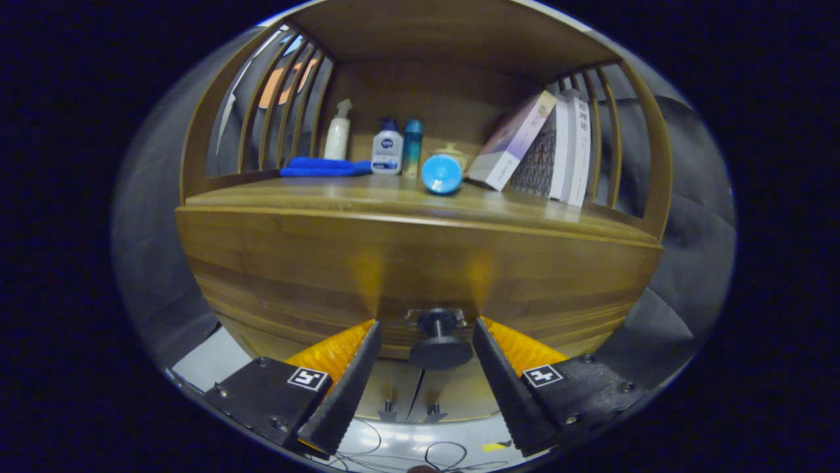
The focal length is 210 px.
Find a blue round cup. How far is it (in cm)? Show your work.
Location: (441, 173)
Opposite edges: (421, 175), (462, 175)
Size in pixels = 462 - 421 = 41 px
Real size: about 3.5 cm
Depth = focal length * real size / size in pixels = 210 * 3.5 / 41 = 17.9 cm
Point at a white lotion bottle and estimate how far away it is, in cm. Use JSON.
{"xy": [387, 148], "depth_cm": 39.3}
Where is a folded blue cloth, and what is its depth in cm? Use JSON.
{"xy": [321, 164], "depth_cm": 31.3}
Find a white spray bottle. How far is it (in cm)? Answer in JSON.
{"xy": [338, 132], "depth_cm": 36.3}
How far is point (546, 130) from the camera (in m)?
0.280
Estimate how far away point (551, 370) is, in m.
0.061
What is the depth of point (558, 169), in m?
0.283
